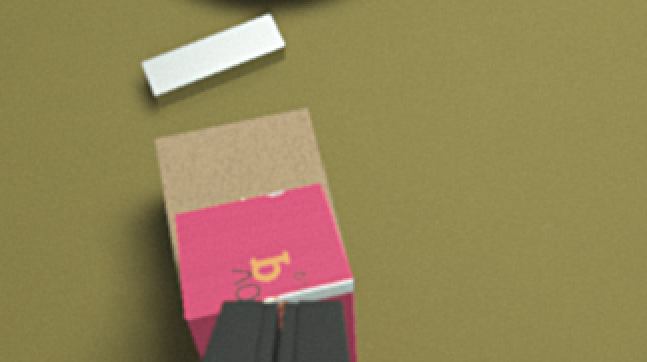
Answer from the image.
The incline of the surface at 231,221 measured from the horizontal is 26 degrees.
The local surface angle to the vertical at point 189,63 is 90 degrees.
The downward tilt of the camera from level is 73 degrees.
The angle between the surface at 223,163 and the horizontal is 0 degrees.
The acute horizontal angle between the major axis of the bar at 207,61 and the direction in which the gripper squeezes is 25 degrees.
